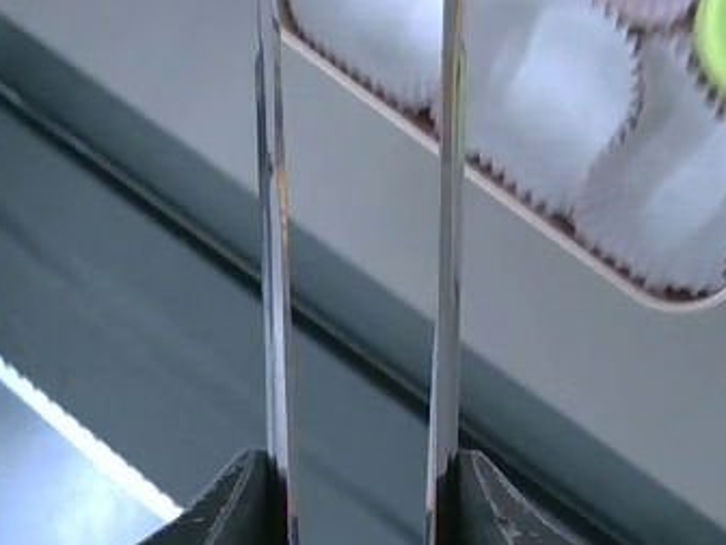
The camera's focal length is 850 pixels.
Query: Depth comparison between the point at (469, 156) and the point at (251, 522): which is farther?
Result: The point at (469, 156)
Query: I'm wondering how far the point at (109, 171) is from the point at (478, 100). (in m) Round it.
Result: 0.20 m
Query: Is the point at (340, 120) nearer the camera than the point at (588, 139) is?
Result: No
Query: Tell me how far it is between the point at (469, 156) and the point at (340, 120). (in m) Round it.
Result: 0.07 m
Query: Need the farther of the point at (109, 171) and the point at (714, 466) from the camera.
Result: The point at (109, 171)
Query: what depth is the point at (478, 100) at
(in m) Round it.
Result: 0.30 m
